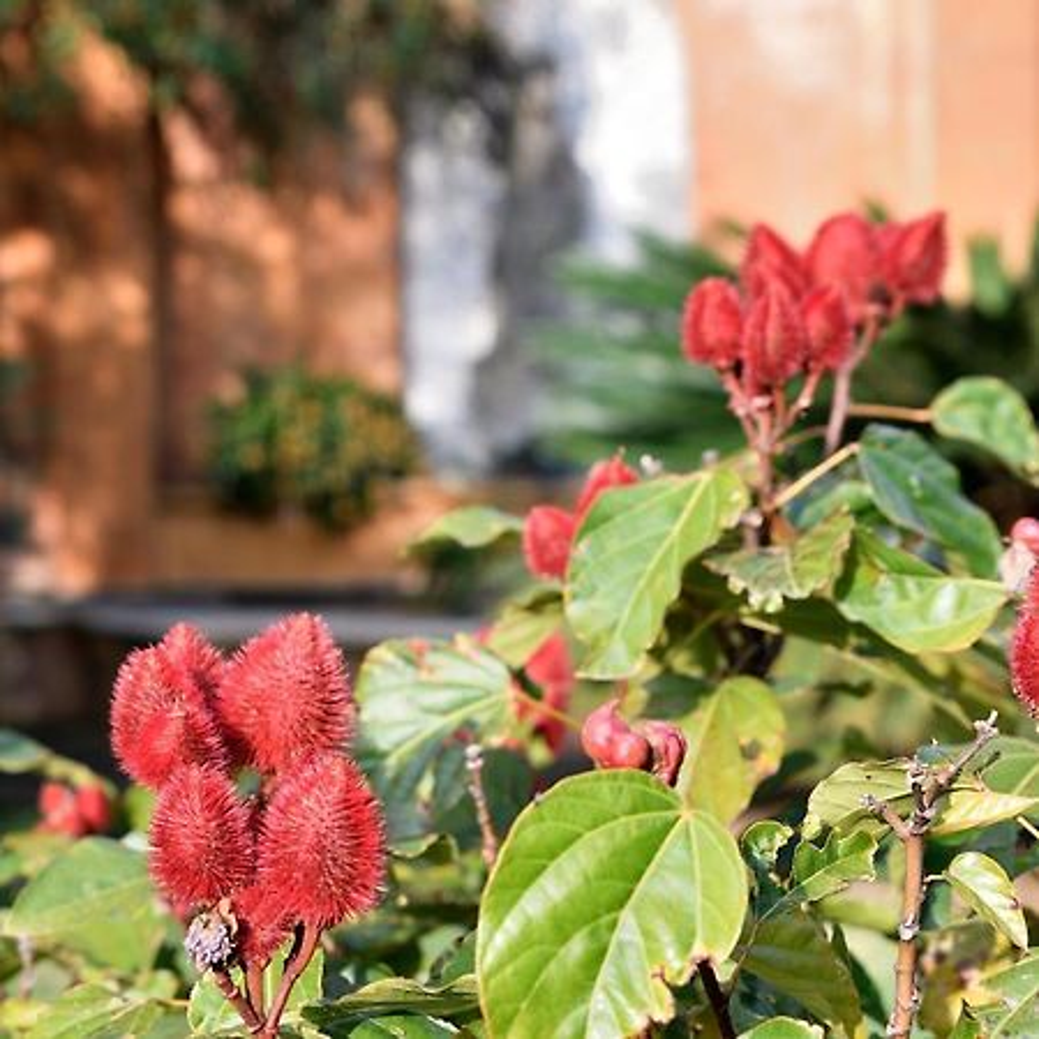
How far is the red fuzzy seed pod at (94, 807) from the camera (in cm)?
120.3
